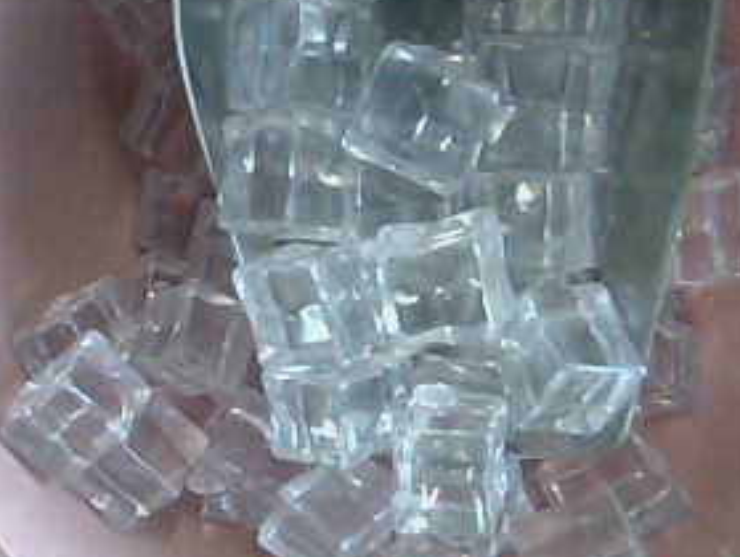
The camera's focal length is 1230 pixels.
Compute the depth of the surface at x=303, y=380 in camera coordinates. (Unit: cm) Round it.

25 centimetres

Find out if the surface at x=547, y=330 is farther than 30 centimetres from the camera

no

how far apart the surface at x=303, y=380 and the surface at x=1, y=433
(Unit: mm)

68 millimetres

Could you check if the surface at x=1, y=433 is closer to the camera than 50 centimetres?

yes

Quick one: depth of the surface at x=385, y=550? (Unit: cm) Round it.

26 centimetres

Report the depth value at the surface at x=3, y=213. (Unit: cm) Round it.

27 centimetres

